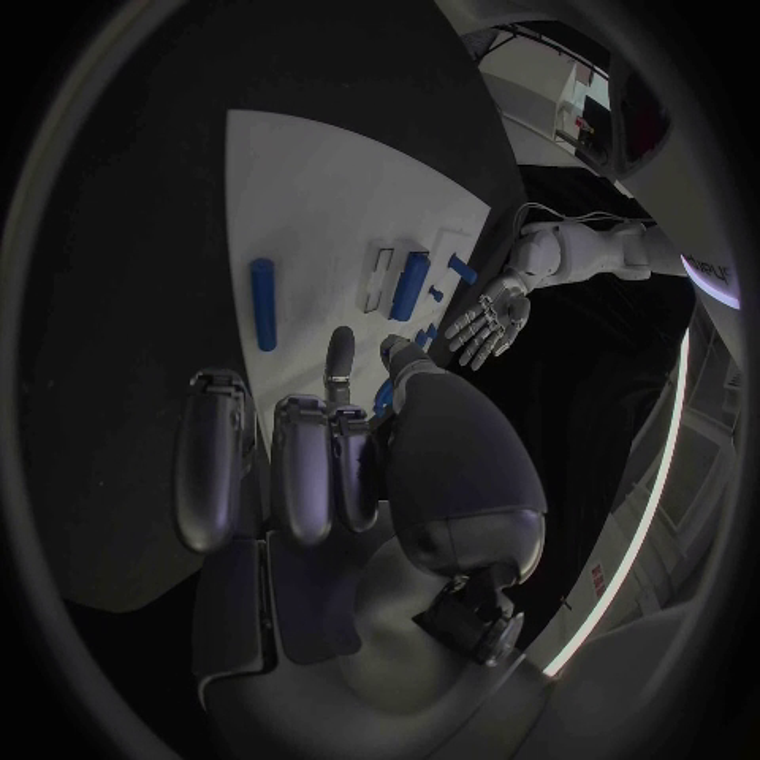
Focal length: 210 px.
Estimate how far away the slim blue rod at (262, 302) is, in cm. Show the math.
True size ≈ 4.6 cm
Edges: (262, 258), (264, 350)
Size in pixels = √((264 - 262)² + (350 - 258)²) = 92 px
Depth = focal length · true size / size in pixels = 210 · 4.6 / 92 = 10.5 cm
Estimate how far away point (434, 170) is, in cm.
15.4
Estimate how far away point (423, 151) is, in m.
0.13
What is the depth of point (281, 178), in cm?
8.4
